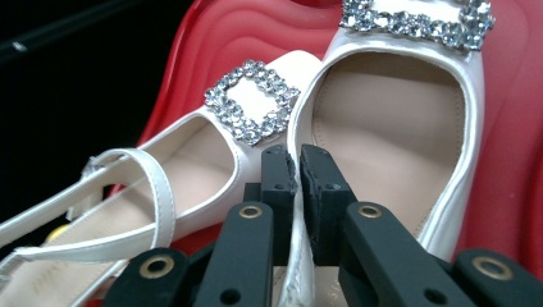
[request] the rhinestone buckle @ x=250, y=131 how wide
(in metres)
[reply] 0.041
[request] In terms of depth, which comes first from the camera: the rhinestone buckle @ x=250, y=131 or the shoe @ x=183, y=175?
[reply] rhinestone buckle
